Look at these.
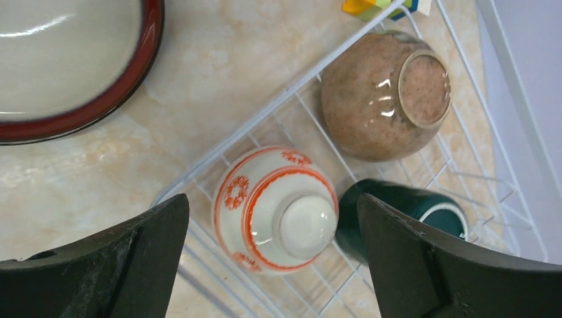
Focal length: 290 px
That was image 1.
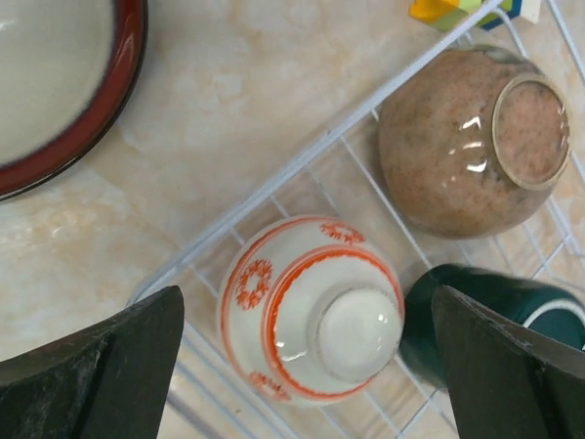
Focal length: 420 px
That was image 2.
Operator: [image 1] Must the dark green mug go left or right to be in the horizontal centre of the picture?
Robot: left
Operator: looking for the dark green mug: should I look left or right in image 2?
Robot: right
